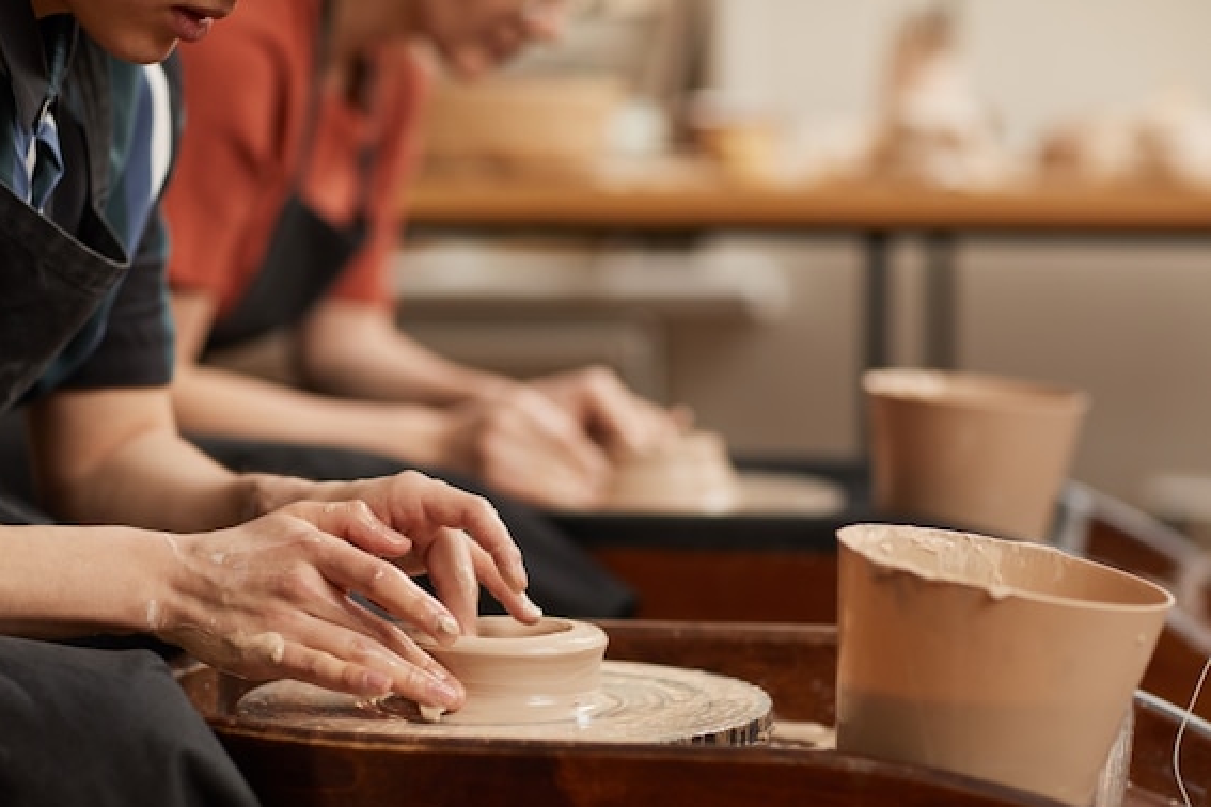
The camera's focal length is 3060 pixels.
From the viewpoint of this photo, the bucket of clay slip at pixel 989,656 is 5 feet away.
The distance from the camera to the wooden pottery wheel base at pixel 592,718 is 6 feet.
The depth at the spot at pixel 942,692 is 5 feet.
From the spot at pixel 80,103 to the spot at pixel 942,692 it is 2 feet.
